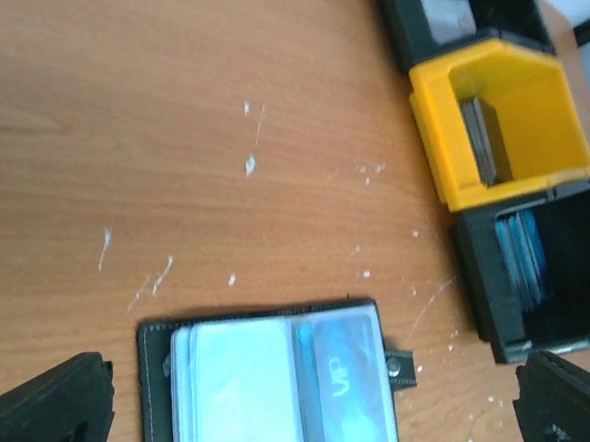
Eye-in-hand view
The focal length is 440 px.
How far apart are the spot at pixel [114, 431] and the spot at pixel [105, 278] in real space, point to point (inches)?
2.6 in

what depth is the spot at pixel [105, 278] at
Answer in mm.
199 mm

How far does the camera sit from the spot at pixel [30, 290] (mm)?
181 mm

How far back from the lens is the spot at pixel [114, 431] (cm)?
18.6 cm

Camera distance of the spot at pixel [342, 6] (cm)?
35.8 cm

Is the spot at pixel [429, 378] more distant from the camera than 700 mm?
no

